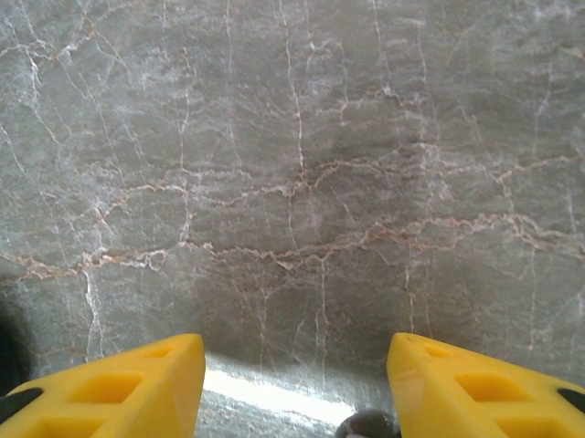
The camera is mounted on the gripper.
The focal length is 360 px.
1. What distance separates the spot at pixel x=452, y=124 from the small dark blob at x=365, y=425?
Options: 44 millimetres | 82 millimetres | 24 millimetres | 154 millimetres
82 millimetres
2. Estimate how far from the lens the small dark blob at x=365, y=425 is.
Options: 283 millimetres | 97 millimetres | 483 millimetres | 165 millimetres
97 millimetres
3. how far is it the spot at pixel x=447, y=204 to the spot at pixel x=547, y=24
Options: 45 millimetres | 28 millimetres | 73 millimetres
45 millimetres
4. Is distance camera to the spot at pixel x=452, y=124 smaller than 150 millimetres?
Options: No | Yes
Yes
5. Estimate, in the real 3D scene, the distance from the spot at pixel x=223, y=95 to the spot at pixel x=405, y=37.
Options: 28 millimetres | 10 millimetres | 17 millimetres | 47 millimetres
47 millimetres
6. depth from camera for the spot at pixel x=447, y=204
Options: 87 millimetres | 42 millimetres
87 millimetres
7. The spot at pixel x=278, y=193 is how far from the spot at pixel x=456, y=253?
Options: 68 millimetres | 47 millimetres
47 millimetres
